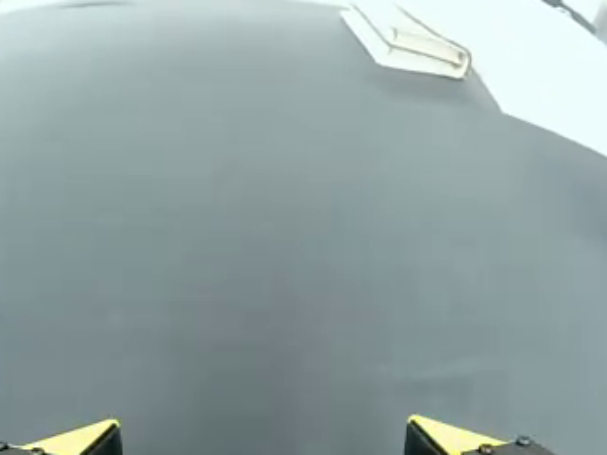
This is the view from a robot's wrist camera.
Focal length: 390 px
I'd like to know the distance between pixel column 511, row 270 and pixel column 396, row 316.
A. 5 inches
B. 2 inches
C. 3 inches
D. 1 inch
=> A
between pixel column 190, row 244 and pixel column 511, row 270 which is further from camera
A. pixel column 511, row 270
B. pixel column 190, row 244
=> A
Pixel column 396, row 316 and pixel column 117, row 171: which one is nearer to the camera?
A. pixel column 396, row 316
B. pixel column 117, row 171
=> A
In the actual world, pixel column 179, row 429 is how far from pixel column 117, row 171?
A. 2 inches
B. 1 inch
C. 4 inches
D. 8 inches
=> D
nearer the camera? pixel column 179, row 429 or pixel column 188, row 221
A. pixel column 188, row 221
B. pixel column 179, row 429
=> B
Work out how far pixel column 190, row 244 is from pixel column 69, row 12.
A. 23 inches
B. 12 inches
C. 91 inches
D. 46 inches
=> A
